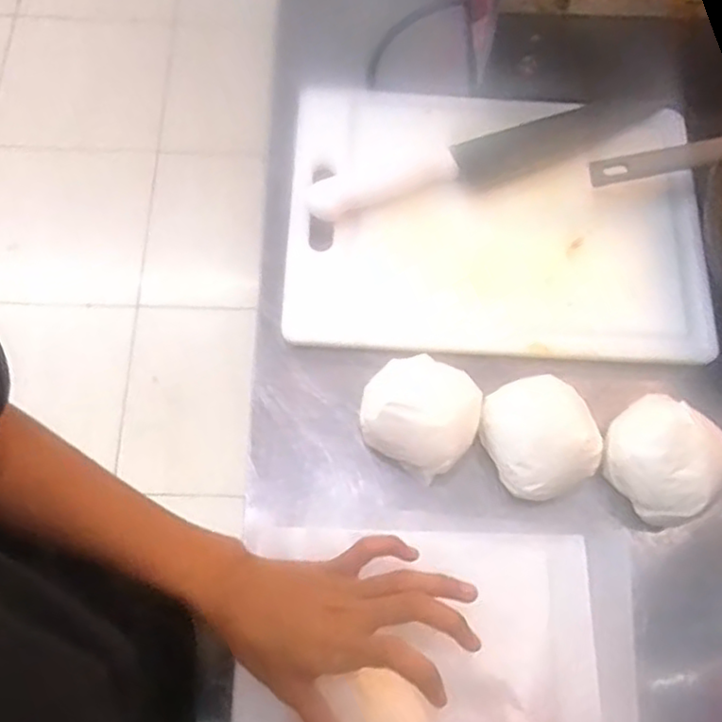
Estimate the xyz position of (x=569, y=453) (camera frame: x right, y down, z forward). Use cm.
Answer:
(14.6, 6.4, 48.6)

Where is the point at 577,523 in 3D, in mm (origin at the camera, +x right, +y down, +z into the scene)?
(161, 120, 516)

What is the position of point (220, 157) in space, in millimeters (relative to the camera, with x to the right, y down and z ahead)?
(-300, -435, 1484)

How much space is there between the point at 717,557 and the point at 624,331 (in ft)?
0.603

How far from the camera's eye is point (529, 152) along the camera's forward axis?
60.3 centimetres

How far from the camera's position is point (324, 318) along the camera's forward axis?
0.553 m

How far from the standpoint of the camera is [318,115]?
0.590 meters

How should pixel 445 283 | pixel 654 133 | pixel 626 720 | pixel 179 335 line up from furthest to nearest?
pixel 179 335, pixel 654 133, pixel 445 283, pixel 626 720

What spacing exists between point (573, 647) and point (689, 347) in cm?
24.8

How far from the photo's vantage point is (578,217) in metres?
0.587

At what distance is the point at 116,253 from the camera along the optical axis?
144.2cm

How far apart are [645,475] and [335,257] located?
0.285 metres

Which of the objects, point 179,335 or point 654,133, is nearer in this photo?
point 654,133

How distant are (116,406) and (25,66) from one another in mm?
802

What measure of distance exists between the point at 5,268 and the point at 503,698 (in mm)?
1310

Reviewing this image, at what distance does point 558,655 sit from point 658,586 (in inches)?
4.48

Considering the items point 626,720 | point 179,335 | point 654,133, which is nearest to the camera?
point 626,720

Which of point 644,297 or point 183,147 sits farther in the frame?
point 183,147

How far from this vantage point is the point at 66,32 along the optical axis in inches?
61.62

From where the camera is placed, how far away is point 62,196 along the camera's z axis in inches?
57.40

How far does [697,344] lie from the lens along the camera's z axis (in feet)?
1.808

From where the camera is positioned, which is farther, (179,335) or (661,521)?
(179,335)

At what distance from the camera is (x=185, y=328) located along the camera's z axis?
1402 mm
